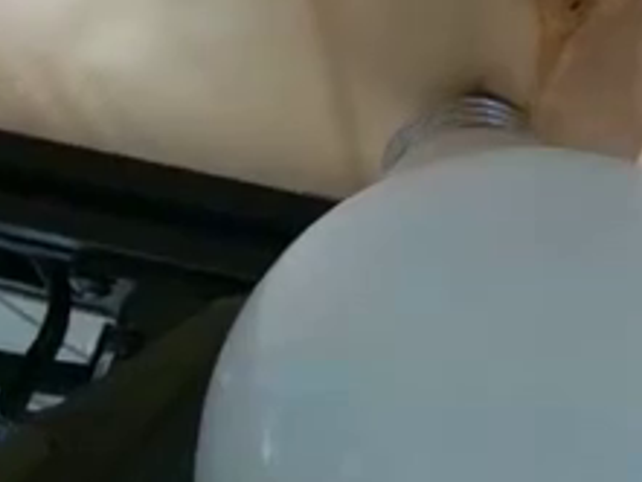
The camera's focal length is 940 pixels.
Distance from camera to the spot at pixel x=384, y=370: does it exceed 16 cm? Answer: no
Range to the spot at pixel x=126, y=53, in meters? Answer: 0.162
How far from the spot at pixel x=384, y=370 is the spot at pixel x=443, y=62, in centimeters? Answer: 7.5
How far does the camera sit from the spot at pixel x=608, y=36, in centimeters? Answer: 12.2
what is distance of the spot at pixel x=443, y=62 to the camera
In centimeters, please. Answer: 13.9
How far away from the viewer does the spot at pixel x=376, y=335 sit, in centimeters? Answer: 7.6
